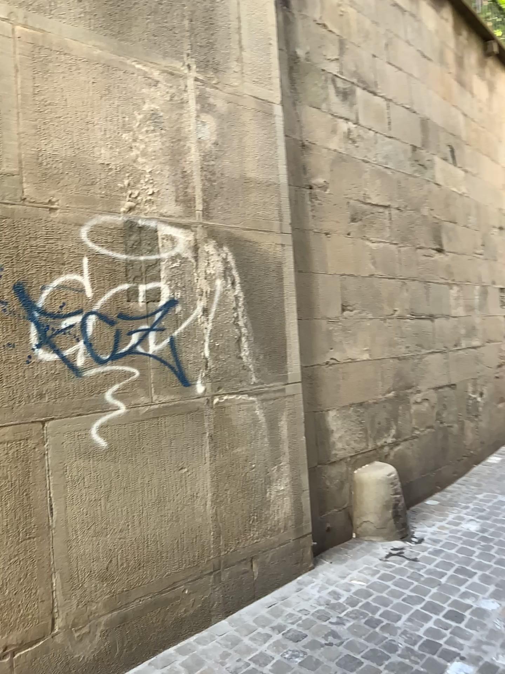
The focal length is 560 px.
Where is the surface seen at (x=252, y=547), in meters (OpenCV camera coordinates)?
(-0.01, 1.17, 3.09)

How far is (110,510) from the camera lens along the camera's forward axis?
99.8 inches

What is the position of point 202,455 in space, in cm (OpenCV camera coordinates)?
(-26, 62, 288)

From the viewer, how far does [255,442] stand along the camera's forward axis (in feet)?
10.3

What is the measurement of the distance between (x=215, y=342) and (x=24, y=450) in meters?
1.08

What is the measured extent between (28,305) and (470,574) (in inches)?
109

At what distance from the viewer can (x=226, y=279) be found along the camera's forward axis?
119 inches

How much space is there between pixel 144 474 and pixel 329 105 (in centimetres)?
275

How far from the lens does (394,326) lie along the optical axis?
14.3 ft

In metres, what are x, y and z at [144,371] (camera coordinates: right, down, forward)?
(-0.52, 0.17, 2.67)

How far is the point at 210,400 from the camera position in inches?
115

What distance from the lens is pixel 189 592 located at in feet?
9.18

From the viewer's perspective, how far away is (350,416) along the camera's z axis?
3.90 meters

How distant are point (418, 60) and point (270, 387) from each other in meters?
3.40

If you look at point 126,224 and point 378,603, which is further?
point 378,603

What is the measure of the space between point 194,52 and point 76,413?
193 centimetres

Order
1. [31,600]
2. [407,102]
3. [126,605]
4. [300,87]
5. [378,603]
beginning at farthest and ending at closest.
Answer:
[407,102] → [300,87] → [378,603] → [126,605] → [31,600]

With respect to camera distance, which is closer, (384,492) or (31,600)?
(31,600)

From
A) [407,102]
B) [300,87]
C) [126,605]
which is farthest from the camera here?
[407,102]

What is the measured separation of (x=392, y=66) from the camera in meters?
4.51

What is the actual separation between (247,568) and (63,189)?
215 centimetres

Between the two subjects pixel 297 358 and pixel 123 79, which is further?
pixel 297 358

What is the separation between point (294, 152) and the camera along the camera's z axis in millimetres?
3605
